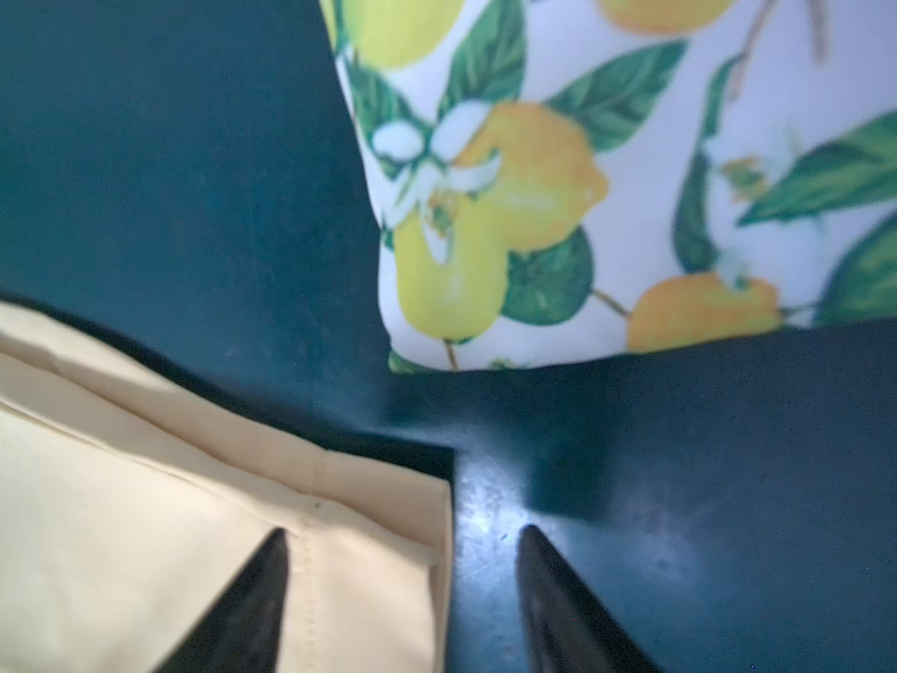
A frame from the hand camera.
Q1. Work out how far left or right the mustard cloth near 61,502 is from the claw.
Options: right 14 cm | left 14 cm
A1. left 14 cm

Q2. What's the approach distance from the fingertips to the mustard cloth near 61,502?
Options: 3 cm | 5 cm
A2. 5 cm

